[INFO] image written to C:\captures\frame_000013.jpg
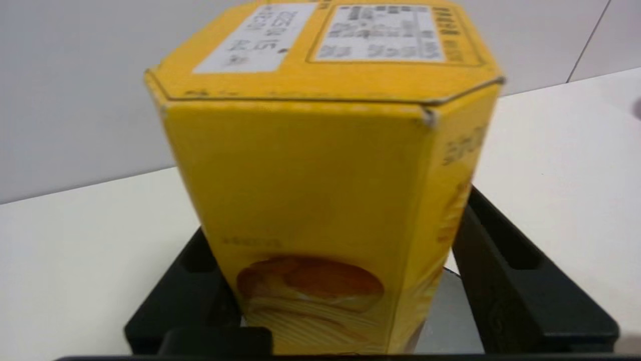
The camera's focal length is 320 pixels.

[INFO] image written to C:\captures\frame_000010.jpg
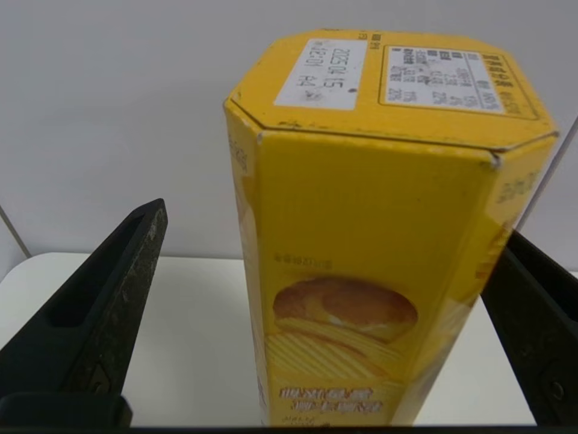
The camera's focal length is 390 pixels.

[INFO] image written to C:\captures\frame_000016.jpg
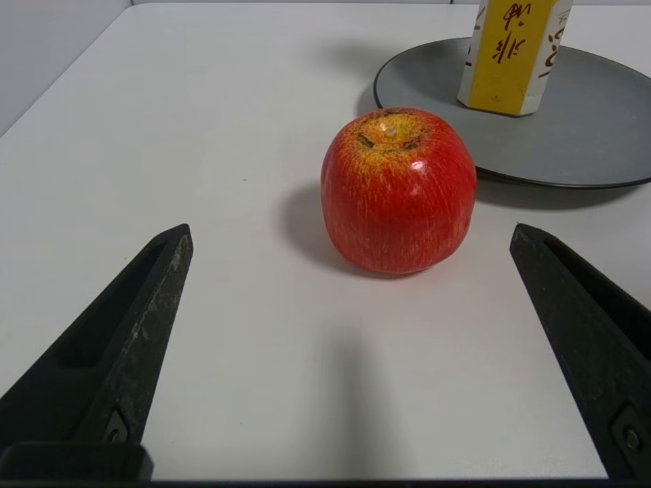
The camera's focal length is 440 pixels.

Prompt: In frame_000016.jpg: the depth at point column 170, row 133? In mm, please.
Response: 325 millimeters, roughly.

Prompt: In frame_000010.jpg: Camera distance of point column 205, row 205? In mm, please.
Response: 301 millimeters from the camera.

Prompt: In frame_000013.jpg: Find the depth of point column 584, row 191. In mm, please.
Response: The depth is 318 millimeters.

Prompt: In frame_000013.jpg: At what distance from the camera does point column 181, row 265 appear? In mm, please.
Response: That's 80 millimeters.

